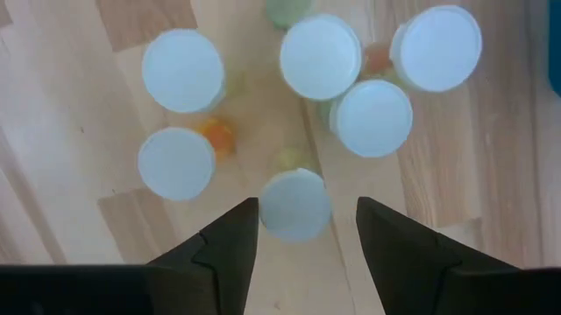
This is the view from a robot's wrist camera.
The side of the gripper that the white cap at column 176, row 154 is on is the left.
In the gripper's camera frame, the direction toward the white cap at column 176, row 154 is up.
